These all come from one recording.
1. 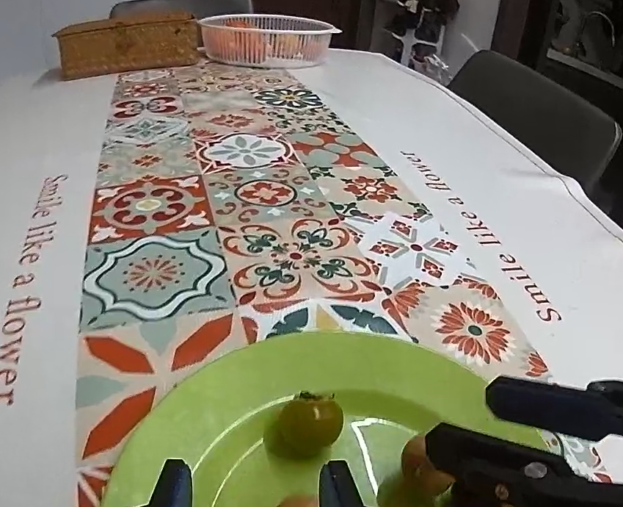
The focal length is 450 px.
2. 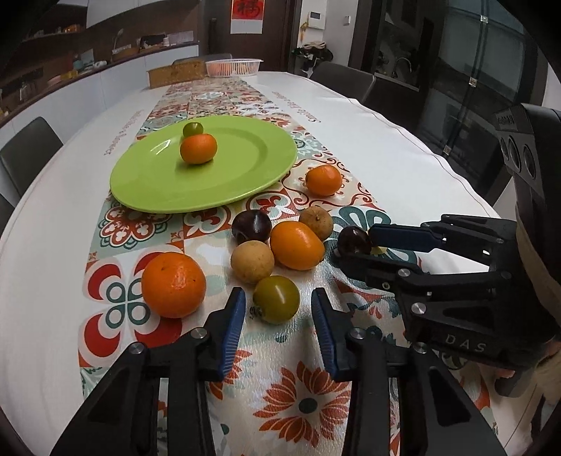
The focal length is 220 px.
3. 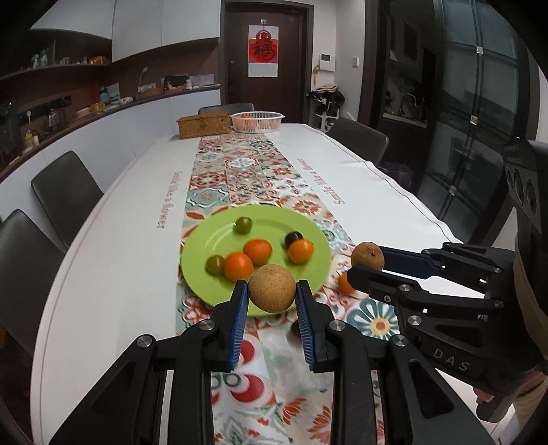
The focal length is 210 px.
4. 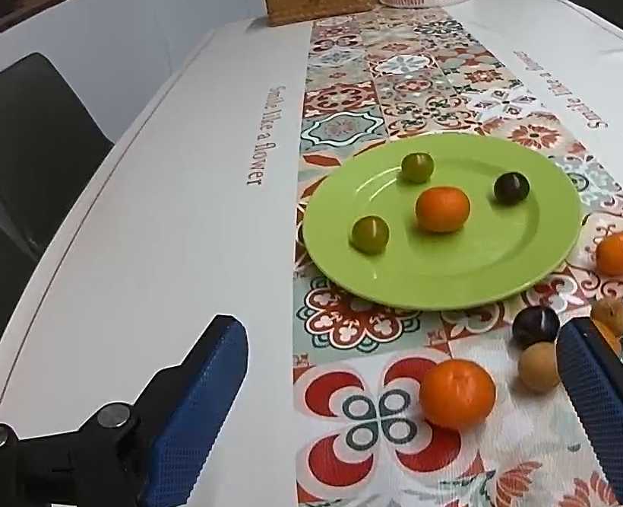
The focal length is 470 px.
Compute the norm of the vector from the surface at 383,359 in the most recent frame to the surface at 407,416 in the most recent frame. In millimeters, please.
44mm

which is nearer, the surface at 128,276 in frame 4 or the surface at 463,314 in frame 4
Closer: the surface at 463,314 in frame 4

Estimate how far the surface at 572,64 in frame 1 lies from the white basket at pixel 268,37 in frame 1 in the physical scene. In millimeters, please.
About 1778mm apart.

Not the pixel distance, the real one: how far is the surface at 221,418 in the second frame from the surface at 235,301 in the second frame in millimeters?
Estimated: 71mm.

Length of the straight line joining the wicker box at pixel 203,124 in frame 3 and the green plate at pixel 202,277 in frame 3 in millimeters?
About 865mm.

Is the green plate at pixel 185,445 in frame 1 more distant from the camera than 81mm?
Yes

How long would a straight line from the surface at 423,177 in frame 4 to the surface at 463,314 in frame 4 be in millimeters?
Around 149mm, point to point.

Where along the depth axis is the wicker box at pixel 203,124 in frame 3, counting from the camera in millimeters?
872mm or so.

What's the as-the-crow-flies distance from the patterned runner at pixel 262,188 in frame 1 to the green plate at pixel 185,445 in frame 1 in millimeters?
Best guess: 264mm.

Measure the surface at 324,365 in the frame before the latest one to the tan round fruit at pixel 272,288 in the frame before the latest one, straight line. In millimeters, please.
Somewhere around 51mm.

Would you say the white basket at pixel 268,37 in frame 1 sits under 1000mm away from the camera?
Yes

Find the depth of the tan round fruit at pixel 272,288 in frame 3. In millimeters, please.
110mm.

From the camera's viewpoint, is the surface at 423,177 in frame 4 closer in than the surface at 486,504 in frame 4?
No

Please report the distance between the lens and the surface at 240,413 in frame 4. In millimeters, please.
About 281mm.

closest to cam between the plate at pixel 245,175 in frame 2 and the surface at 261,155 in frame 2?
It's the plate at pixel 245,175 in frame 2.

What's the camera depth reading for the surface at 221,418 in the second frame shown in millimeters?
The camera is 84mm from the surface at 221,418 in the second frame shown.

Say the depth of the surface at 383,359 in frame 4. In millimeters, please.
About 287mm from the camera.

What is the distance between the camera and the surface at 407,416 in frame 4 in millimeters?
About 253mm from the camera.

